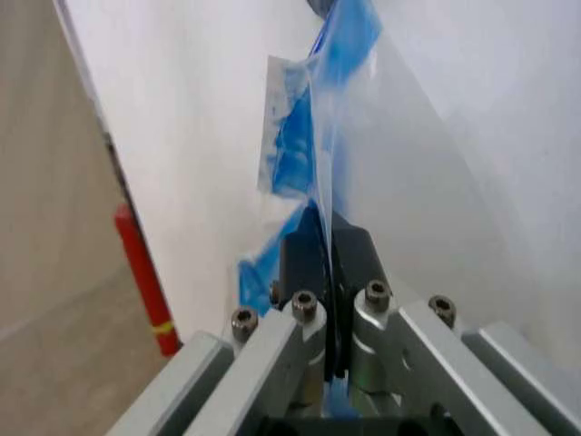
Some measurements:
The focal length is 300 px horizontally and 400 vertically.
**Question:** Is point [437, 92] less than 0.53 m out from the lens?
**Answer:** yes

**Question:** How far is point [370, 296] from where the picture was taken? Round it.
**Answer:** Depth: 0.09 m.

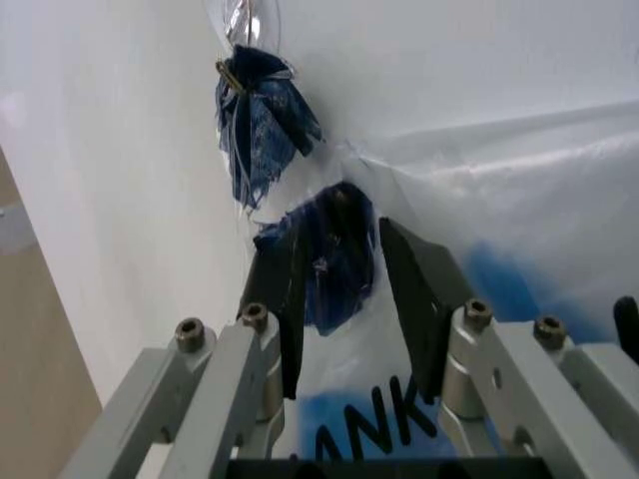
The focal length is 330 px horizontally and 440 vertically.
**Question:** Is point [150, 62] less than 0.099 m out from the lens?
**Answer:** no

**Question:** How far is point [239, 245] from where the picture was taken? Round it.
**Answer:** Depth: 0.21 m.

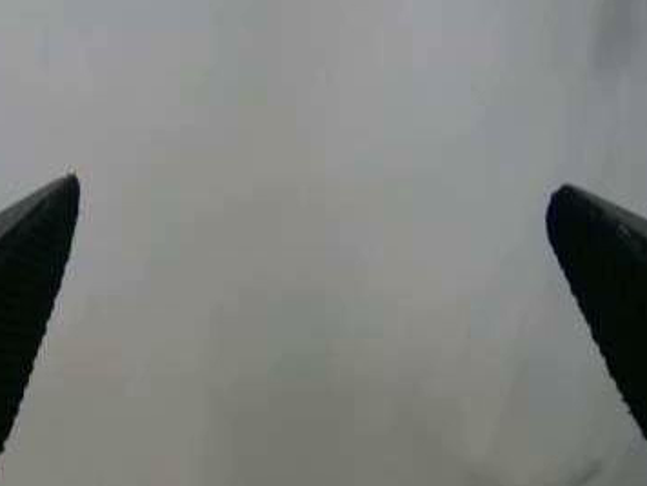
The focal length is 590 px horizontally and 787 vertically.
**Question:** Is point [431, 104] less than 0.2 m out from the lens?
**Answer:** no

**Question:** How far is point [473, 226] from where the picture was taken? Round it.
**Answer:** Depth: 0.51 m.

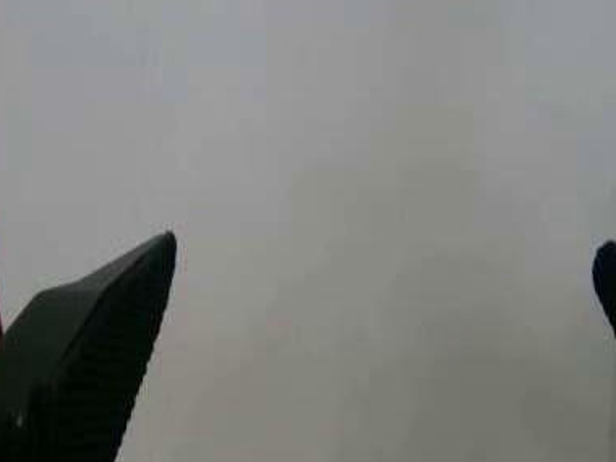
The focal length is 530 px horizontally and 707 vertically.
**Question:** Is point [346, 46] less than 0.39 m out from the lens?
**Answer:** no

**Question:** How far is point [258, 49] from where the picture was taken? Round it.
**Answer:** Depth: 0.51 m.

